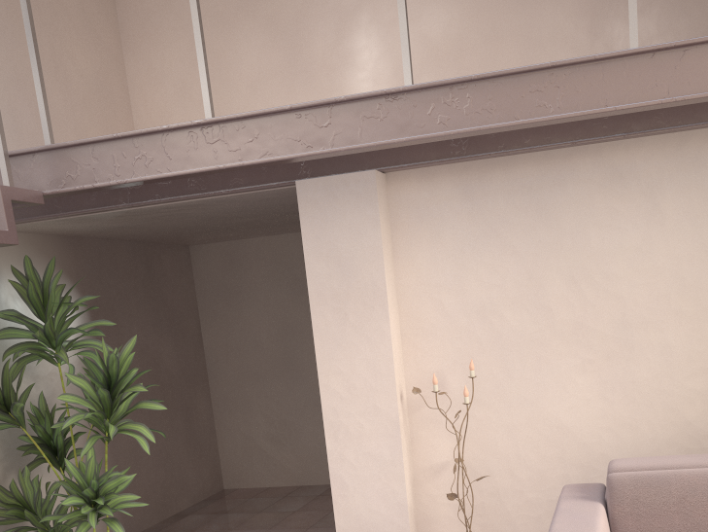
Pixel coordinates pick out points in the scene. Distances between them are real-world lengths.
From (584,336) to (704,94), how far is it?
1253 mm

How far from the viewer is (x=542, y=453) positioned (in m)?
4.28

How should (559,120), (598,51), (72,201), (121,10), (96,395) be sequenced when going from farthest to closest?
(121,10) → (598,51) → (72,201) → (96,395) → (559,120)

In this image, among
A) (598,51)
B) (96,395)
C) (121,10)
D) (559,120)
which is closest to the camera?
(559,120)

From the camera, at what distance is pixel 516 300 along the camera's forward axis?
4341mm

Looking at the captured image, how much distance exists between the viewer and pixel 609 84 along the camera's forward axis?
11.7 feet

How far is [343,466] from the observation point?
440 centimetres

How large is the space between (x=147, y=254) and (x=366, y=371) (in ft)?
9.87

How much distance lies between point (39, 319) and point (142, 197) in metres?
0.88

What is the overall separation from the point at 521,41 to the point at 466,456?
298 centimetres

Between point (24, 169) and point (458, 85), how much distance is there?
200 cm

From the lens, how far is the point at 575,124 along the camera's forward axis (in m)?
4.27

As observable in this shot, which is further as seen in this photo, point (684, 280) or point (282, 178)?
point (282, 178)

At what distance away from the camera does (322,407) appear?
14.5 ft

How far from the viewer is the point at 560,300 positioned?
428 cm

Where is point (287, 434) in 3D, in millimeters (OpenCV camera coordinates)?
(-557, 1365, 7258)

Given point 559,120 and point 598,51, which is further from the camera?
point 598,51

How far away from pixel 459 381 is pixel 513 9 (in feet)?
9.29

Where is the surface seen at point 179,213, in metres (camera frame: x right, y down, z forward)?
(-0.99, -0.27, 5.32)

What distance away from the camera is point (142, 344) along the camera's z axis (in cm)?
657

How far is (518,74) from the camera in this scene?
3.66 m

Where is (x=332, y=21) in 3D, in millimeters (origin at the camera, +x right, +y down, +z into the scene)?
(-130, -1566, 6552)

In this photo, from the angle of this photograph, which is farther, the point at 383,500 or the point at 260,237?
the point at 260,237
